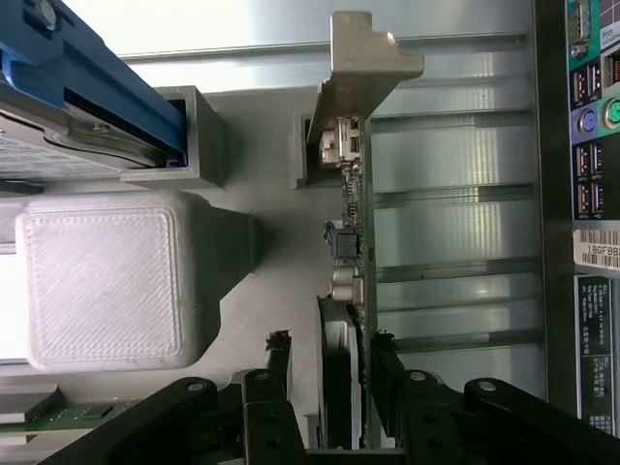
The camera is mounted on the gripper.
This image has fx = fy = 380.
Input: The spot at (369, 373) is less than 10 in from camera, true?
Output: yep
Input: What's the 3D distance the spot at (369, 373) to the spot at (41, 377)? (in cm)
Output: I'd say 17.5 cm.
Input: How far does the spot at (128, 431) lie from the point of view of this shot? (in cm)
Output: Roughly 8.0 cm from the viewpoint.
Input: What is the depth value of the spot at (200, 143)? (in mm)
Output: I'd estimate 159 mm.
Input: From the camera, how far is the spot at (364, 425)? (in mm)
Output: Looks like 124 mm.
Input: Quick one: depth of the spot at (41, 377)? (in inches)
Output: 7.6 in or so.
